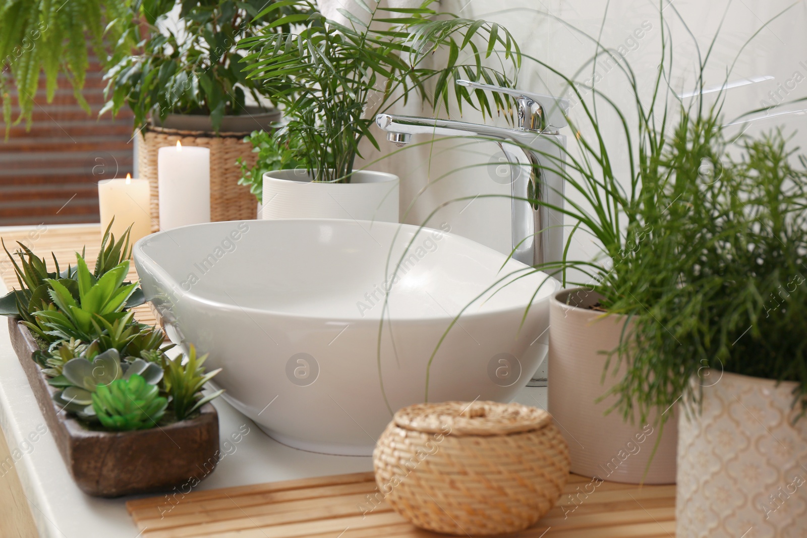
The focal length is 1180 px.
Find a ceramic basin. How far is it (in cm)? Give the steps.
Pixel: (337, 326)
Opposite edges: (147, 297), (544, 339)
Apparent span = sqrt((544 - 147)**2 + (339 - 297)**2) = 399 px
Real span ~ 38.4 cm
Distance from the camera = focal length * real span / apparent span = 1180 * 38.4 / 399 = 113.6 cm
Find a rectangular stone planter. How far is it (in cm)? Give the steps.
Pixel: (123, 449)
Opposite edges: (11, 344), (204, 477)
Apparent span = sqrt((204 - 11)**2 + (477 - 344)**2) = 234 px
Real span ~ 20.8 cm
Distance from the camera = focal length * real span / apparent span = 1180 * 20.8 / 234 = 104.9 cm
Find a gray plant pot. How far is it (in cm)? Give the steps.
Pixel: (227, 122)
Opposite edges: (151, 122), (278, 119)
Apparent span = sqrt((278 - 151)**2 + (122 - 119)**2) = 127 px
Real span ~ 21.8 cm
Distance from the camera = focal length * real span / apparent span = 1180 * 21.8 / 127 = 202.6 cm
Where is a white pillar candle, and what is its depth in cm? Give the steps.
Pixel: (183, 185)
Opposite edges: (182, 225), (183, 146)
Apparent span = sqrt((183 - 182)**2 + (225 - 146)**2) = 79 px
Real span ~ 12.3 cm
Distance from the camera = focal length * real span / apparent span = 1180 * 12.3 / 79 = 183.7 cm
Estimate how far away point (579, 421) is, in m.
1.08
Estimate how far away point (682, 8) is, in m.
1.21
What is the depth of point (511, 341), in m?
1.11
